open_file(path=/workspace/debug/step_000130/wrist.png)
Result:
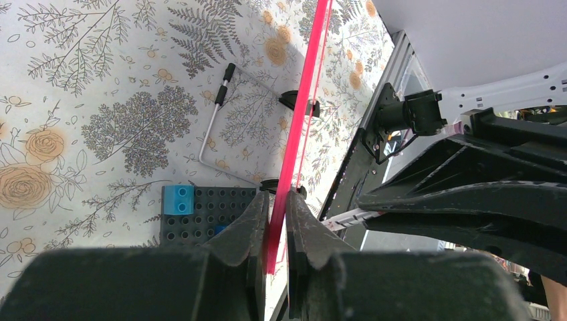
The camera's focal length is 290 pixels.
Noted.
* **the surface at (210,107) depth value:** 379 millimetres.
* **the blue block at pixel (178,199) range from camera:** 314 millimetres.
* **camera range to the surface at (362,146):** 605 millimetres.
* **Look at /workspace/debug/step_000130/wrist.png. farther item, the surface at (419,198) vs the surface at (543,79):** The surface at (543,79).
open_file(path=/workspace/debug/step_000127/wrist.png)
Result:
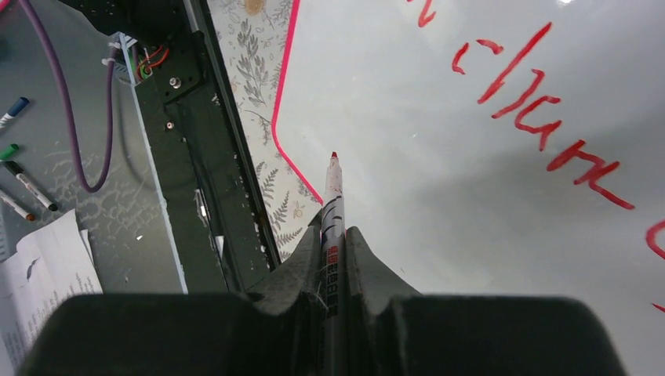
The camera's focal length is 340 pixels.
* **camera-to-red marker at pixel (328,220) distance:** 142 millimetres.
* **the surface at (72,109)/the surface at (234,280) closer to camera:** The surface at (234,280).
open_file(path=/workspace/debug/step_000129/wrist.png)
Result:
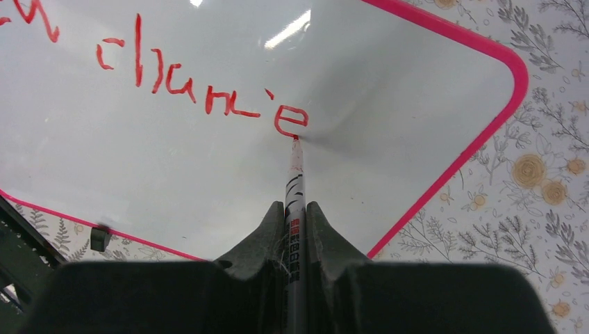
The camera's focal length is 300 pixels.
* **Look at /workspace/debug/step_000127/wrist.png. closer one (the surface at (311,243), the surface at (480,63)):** The surface at (311,243).
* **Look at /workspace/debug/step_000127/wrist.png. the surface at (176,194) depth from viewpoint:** 428 millimetres.
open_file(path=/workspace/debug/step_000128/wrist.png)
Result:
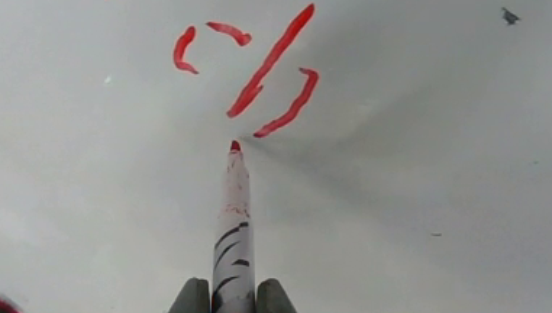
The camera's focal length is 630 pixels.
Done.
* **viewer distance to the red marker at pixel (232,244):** 145 millimetres.
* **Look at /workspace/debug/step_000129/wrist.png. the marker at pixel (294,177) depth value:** 151 millimetres.
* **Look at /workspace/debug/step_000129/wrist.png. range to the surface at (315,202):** 141 millimetres.
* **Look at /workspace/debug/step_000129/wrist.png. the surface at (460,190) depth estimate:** 347 millimetres.
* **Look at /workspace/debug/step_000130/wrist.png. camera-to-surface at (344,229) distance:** 539 millimetres.
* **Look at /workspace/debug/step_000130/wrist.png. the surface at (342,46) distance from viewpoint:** 593 millimetres.
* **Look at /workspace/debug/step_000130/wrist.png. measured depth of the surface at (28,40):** 262 millimetres.
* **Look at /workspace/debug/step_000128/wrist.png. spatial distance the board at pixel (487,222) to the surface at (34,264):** 194 millimetres.
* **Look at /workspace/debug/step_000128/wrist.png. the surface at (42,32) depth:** 199 millimetres.
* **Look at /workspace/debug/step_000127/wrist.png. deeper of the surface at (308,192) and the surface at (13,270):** The surface at (13,270).
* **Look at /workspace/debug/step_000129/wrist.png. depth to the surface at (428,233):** 350 millimetres.
